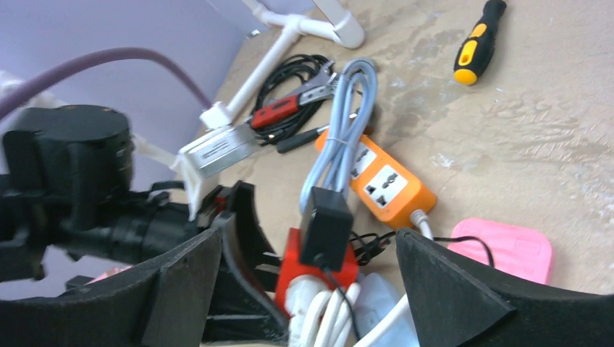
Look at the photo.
Prompt: If a vertical line swept across the image from left to right, which would it hit last: the pink adapter or the orange power strip?
Response: The pink adapter

Prompt: If the orange power strip got shoved away from the pink adapter, would it move to the right from the camera's view?
Response: No

Prompt: To crop the pink adapter out of the photo while keeping the orange power strip, which edge should you trim from: bottom or top?
Response: Bottom

